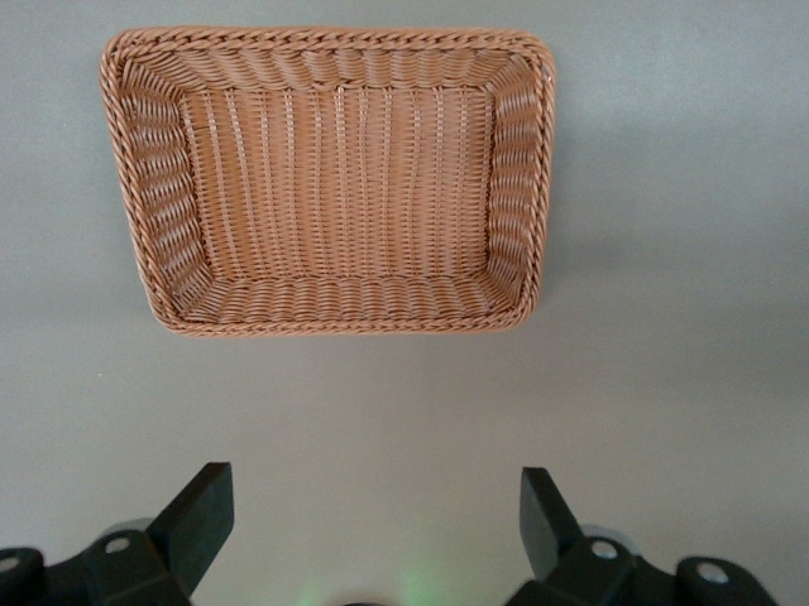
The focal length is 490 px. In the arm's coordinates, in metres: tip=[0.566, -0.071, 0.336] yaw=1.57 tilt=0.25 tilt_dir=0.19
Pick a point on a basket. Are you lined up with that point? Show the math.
Basket: pixel (326, 179)
Going straight down, the gripper lands at: (380, 262)
Error right in the picture ≈ -0.047 m
Error up in the picture ≈ 0.079 m
Picture right, in the arm's axes = (cos(yaw), sin(yaw)) = (cos(1.57), sin(1.57)) = (0.001, 1.000)
Picture up, in the arm's axes = (-sin(yaw), cos(yaw)) = (-1.000, 0.001)
Move = error right × picture right + error up × picture up = -0.047 × (0.001, 1.000) + 0.079 × (-1.000, 0.001) = (-0.079, -0.047) m
New position = tip + move = (0.566, -0.071) + (-0.079, -0.047) = (0.487, -0.118) m
Length of the move = √((-0.079)² + (-0.047)²) = 0.092 m
Lined up (within 0.02 m)? 0.092 ≥ 0.02, so no
